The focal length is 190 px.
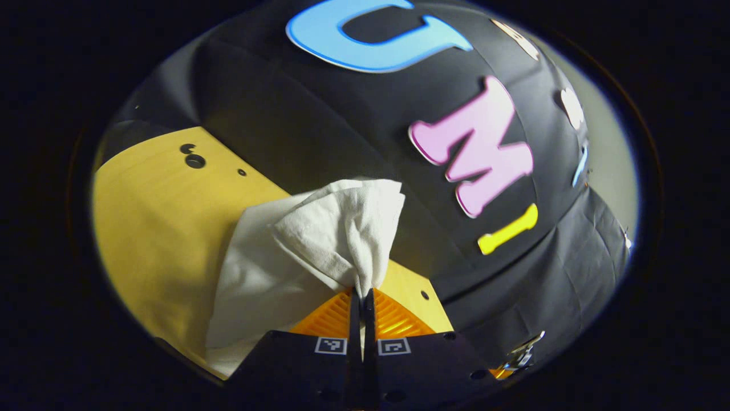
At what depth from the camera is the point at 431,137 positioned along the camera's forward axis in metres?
0.330

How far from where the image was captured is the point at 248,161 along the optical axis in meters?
0.388

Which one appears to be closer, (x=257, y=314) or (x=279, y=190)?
(x=257, y=314)

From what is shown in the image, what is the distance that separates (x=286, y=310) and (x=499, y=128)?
1.706 ft

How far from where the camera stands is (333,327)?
2.99 inches

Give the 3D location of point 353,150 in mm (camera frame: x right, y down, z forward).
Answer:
(-23, -136, 355)

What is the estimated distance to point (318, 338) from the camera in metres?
0.058

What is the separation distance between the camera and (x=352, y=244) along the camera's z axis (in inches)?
4.70

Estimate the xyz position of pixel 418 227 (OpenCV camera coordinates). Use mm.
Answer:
(153, 58, 496)

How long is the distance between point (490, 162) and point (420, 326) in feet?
1.462

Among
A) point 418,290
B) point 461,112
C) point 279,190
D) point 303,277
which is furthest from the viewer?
point 418,290

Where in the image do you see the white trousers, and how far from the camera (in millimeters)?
(296, 251), 120 millimeters

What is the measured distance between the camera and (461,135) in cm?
32.2

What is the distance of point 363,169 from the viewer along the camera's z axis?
0.383 metres

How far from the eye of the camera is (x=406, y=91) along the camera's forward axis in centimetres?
26.5

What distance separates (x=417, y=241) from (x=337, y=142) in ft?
1.289

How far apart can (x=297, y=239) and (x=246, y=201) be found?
0.989ft

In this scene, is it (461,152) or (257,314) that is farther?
(461,152)

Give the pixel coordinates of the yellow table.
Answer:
[153, 228]
